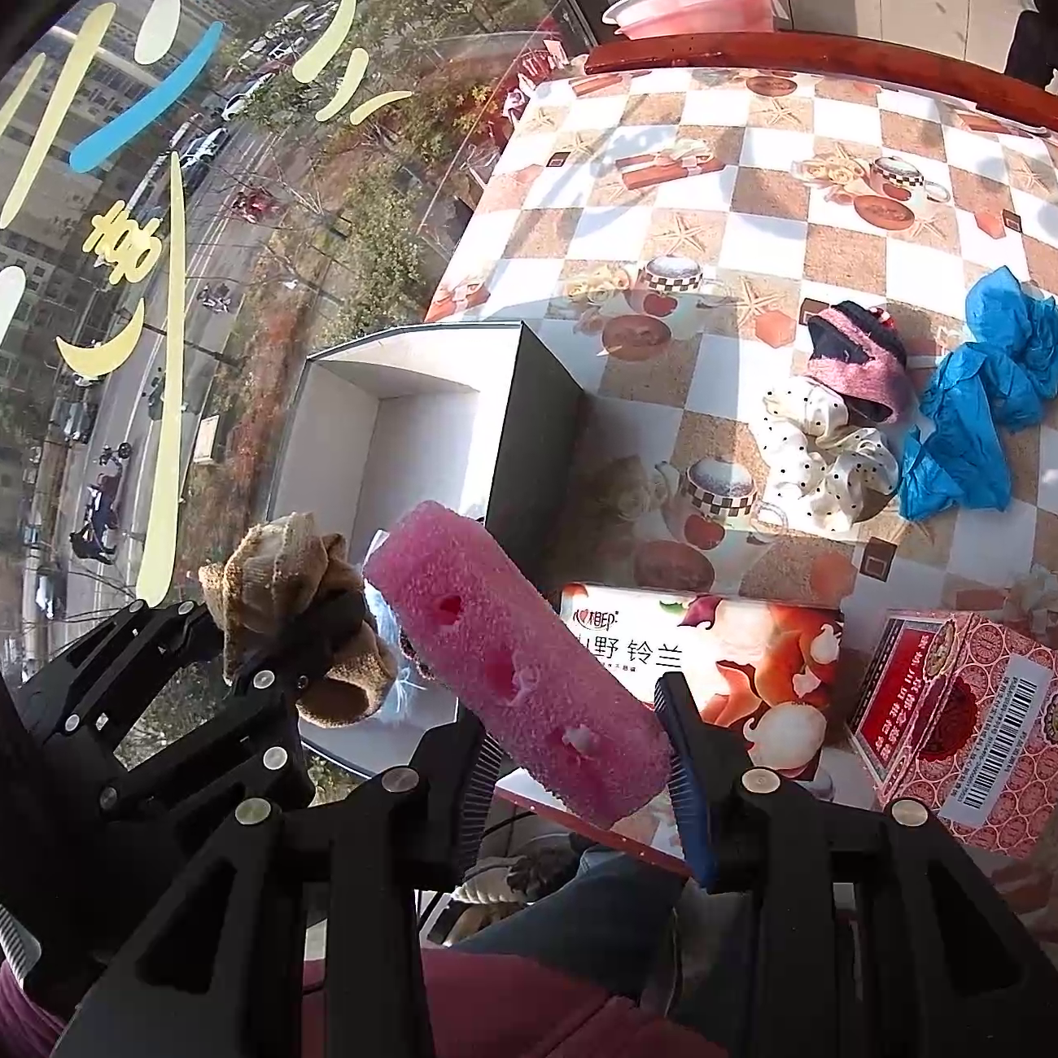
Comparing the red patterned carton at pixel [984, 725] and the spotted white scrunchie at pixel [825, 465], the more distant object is the spotted white scrunchie.
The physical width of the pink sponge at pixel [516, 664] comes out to 26 mm.
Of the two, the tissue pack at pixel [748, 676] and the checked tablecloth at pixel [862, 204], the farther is the checked tablecloth.
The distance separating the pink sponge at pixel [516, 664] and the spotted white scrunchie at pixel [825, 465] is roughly 234 mm.
